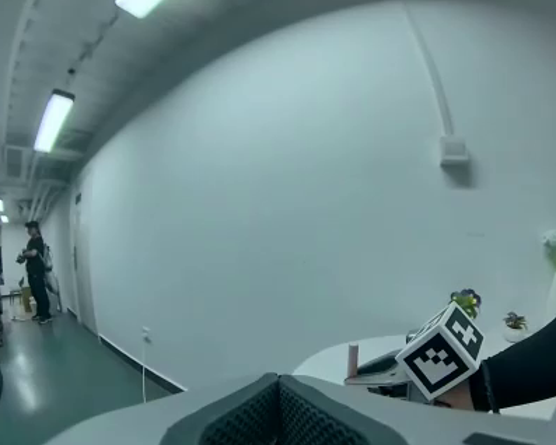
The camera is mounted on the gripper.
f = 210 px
- Report the depth value at pixel (390, 87). Roughly is fine. Say it as you would aloud.
- seventy-two centimetres
- Which is nearer to us in this shot, pixel (122, 221) or pixel (460, 153)?
- pixel (460, 153)
- Looking at this photo, what's the depth of pixel (160, 356)? Roughly is fine. Say it as you would aloud.
- one hundred eighteen centimetres
- Is the gap between the camera and pixel (136, 262) smaller than 90 centimetres?
- nope
- Along the viewing direction, how far away is pixel (392, 372)? Roughly is fine. Say it as you would aloud.
- twenty-one centimetres
- What's the depth of pixel (112, 186) in this frame? Roughly is fine. Say it as you would aloud.
- one hundred seventy centimetres
